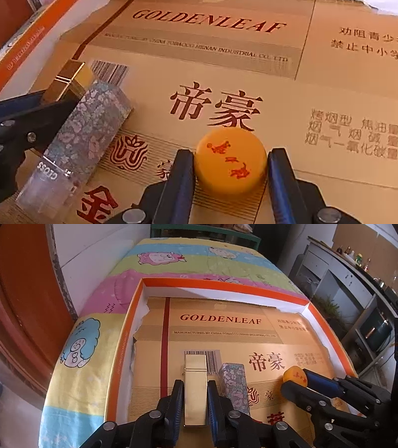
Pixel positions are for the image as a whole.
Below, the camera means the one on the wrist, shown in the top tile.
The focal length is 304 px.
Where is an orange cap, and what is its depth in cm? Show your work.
Position in the image: (230, 162)
Endpoints: (229, 126), (233, 196)
Size in pixels = sqrt((233 - 229)^2 + (196 - 126)^2) = 70 px
Physical size ≈ 2.9 cm
Distance from the camera = focal length * physical size / size in pixels = 304 * 2.9 / 70 = 12.6 cm
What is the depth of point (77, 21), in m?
0.225
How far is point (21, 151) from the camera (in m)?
0.104
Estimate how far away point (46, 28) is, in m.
0.198
